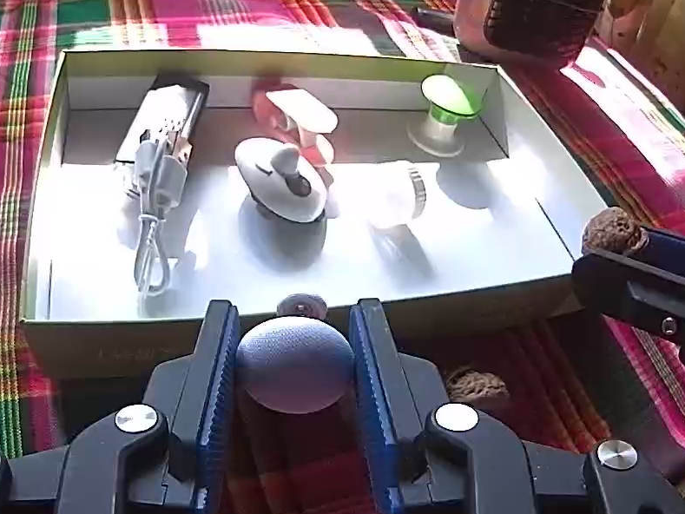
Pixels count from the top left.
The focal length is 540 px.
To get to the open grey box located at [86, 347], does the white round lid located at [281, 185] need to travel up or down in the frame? Down
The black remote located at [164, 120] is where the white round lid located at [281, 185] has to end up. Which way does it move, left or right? Left
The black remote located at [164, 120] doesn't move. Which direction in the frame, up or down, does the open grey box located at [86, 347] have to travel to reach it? Up
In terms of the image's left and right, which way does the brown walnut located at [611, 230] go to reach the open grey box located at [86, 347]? Left
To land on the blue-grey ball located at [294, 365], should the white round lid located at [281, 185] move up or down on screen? Down
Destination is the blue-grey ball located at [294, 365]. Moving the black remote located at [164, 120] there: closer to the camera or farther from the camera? Closer
